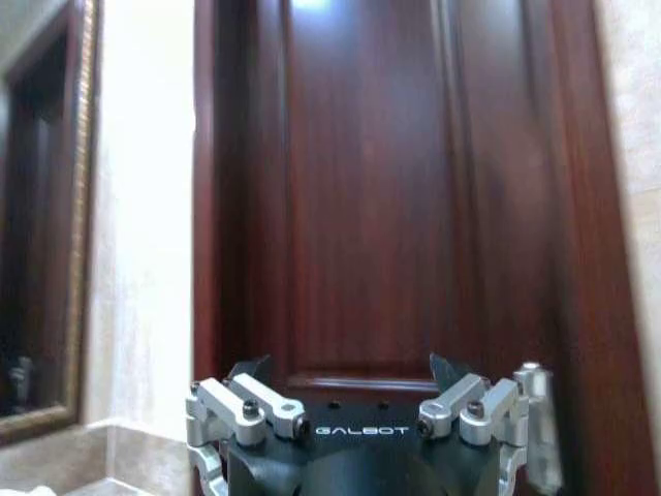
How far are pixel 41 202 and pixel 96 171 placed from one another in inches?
36.40

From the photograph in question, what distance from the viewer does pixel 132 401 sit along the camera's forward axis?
922 millimetres

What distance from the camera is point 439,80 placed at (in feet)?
2.108

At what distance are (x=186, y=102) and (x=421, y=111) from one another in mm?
658

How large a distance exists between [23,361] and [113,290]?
986 millimetres

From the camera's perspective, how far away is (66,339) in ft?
2.803

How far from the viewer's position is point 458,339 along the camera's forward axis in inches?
22.99

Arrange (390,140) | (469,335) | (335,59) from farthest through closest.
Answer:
(335,59) > (390,140) > (469,335)

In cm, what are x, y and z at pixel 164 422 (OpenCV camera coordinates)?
(-42.9, 32.5, 83.9)

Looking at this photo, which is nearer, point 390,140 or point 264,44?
point 390,140

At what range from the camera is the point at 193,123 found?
852 mm

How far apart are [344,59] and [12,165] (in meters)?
1.771

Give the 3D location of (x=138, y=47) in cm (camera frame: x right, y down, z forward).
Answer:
(-61.4, -47.8, 104.5)

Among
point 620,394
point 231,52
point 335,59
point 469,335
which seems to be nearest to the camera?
point 620,394

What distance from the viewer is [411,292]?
63.6 centimetres

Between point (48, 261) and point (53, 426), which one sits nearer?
point (53, 426)

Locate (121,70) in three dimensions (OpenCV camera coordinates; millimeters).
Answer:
(-675, -426, 1054)

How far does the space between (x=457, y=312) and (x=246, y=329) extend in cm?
50.5

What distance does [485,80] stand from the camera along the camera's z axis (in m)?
0.595

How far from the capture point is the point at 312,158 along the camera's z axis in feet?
2.583

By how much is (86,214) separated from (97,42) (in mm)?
401

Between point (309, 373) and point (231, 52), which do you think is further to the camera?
point (231, 52)

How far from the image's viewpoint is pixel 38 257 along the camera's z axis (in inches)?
61.38
